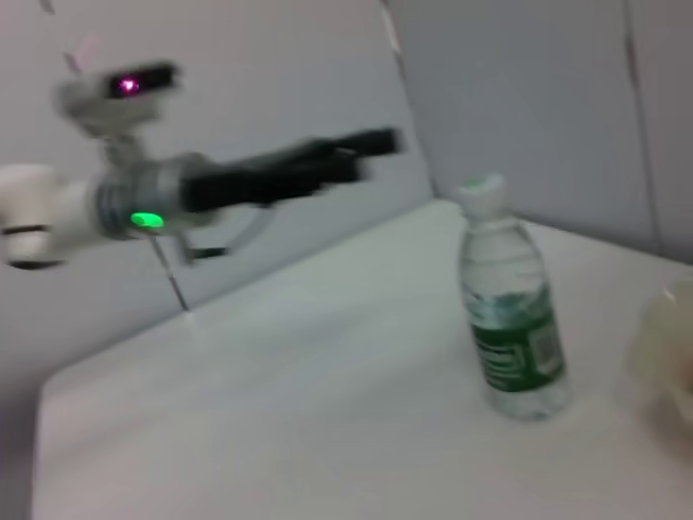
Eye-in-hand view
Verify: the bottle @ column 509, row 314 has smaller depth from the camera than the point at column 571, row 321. yes
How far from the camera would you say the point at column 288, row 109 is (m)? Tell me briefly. 0.877 metres, roughly.
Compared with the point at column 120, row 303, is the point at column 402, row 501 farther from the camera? no
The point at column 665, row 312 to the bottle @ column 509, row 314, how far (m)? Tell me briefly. Looks like 0.109 metres.
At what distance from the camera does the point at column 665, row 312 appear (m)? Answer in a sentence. The depth is 0.448 metres.
